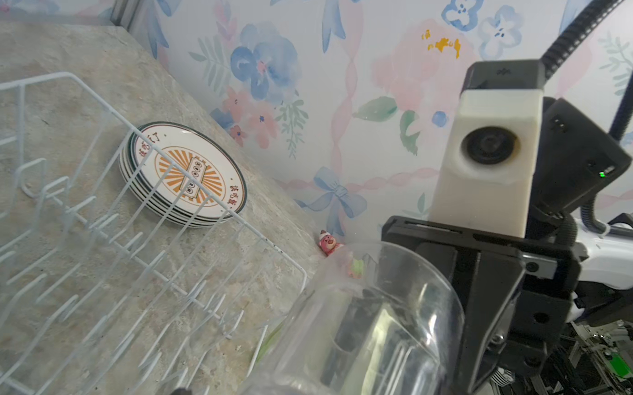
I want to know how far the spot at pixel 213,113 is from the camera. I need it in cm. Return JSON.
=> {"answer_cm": 73.6}
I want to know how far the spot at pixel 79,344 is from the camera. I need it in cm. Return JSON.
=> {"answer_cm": 27.7}
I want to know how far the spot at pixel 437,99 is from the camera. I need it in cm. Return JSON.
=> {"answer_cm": 61.6}
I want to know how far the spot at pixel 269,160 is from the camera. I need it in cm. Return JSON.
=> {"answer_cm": 75.1}
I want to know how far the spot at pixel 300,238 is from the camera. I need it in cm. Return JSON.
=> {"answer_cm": 63.7}
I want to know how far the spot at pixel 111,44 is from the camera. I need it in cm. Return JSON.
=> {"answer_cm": 58.7}
